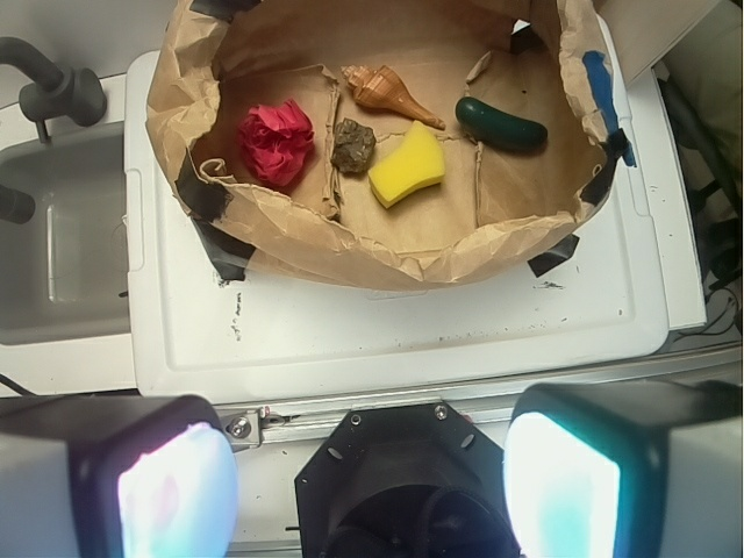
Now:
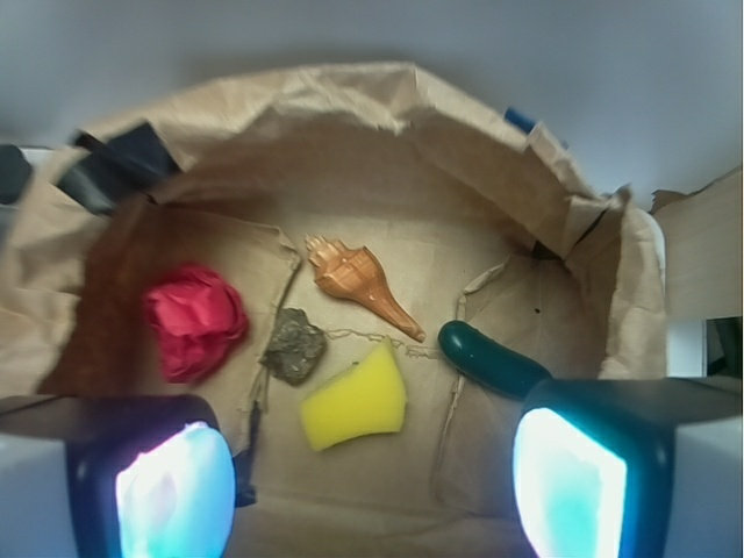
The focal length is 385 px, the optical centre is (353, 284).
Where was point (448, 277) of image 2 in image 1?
[452, 81]
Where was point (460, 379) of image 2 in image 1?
[479, 144]
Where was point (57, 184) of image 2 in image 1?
[193, 9]
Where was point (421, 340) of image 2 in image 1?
[443, 127]
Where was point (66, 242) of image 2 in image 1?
[204, 47]
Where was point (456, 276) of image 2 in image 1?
[458, 80]
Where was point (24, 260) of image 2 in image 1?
[179, 63]
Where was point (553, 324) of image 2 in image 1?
[538, 96]
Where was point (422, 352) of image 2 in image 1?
[446, 136]
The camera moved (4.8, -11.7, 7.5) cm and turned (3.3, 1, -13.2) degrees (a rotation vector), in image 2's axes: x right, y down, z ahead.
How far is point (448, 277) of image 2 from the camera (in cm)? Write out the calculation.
In image 1: (452, 81)
Lens distortion: small
With the camera's turn undone = (452, 81) rotated by (-3.3, -1, 13.2) degrees = (482, 135)
Parallax in y = 135 − 277 = -142 px
Pixels from centre = 135 − 284 = -149 px
Depth = (focal length × move down − pixels from centre × move ahead) / parallax = (385 × (-11.7) − (-149) × 7.5) / (-142) = (-4504.5 − (-1117.5)) / (-142) = -3387 / (-142) = 23.9 cm
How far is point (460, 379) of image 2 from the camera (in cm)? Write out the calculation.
In image 1: (479, 144)
Lens distortion: small
With the camera's turn undone = (479, 144) rotated by (-3.3, -1, 13.2) degrees = (495, 200)
Parallax in y = 200 − 379 = -179 px
Pixels from centre = 200 − 284 = -84 px
Depth = (focal length × move down − pixels from centre × move ahead) / parallax = (385 × (-11.7) − (-84) × 7.5) / (-179) = (-4504.5 − (-630)) / (-179) = -3874.5 / (-179) = 21.6 cm
